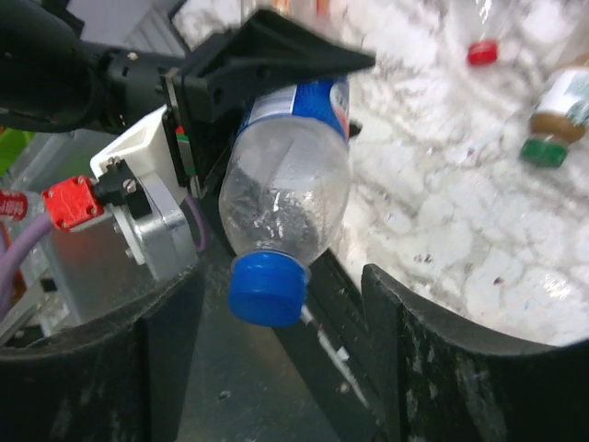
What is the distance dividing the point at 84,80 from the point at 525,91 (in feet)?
1.43

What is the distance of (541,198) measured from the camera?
1.285ft

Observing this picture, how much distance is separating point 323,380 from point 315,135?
39.7 cm

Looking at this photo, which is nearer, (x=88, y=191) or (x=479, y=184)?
(x=88, y=191)

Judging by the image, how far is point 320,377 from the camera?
19.09 inches

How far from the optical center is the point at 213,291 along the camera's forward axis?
0.57 m

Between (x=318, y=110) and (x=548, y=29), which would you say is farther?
(x=548, y=29)

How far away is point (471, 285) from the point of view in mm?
416

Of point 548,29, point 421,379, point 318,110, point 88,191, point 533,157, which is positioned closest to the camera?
point 421,379

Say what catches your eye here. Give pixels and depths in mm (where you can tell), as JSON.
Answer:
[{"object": "blue cap", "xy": [267, 287], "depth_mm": 135}, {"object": "clear bottle", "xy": [287, 175]}]

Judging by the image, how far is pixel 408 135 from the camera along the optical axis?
455 millimetres

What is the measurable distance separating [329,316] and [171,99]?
1.228 feet

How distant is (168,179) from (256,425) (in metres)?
0.46

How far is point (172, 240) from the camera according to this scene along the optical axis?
0.543 ft

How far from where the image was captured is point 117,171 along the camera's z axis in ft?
0.53

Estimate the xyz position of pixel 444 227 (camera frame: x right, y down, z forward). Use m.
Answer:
(0.177, 0.005, 0.432)

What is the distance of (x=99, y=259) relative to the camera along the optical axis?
68.3 cm

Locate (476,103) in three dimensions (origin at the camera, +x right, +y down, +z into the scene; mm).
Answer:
(212, -142, 424)
